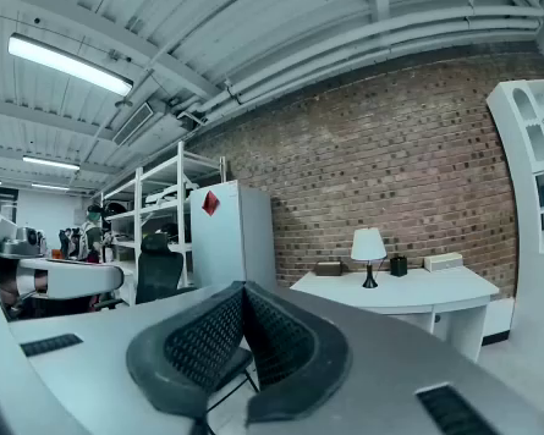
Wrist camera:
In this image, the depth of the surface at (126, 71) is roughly 123.2 cm.
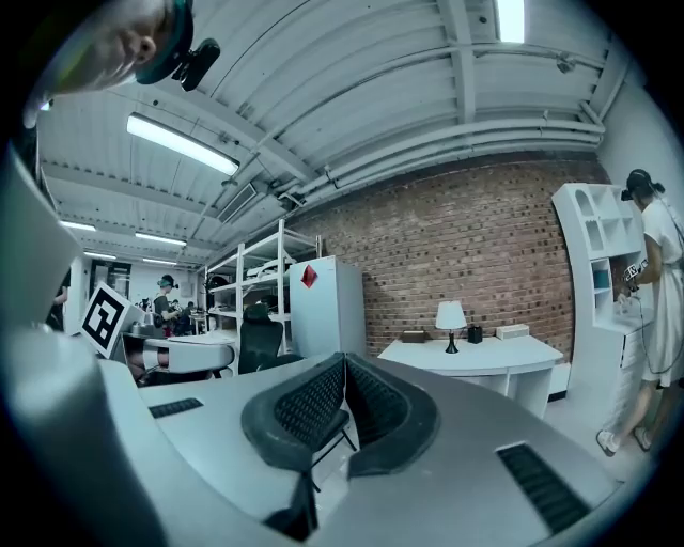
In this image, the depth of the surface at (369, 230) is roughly 180.1 cm.
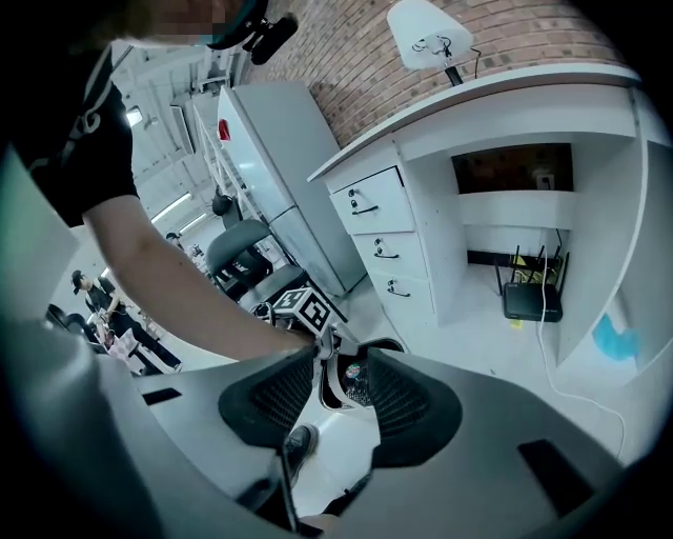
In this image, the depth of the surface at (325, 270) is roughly 101.5 cm.
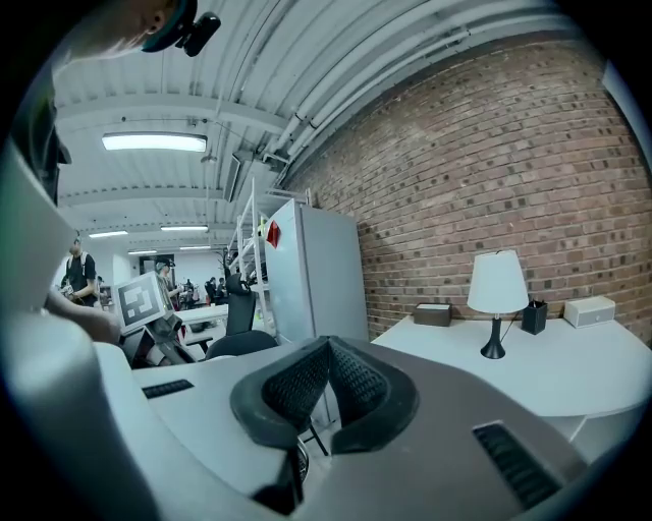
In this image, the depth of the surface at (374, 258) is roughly 114.0 cm.
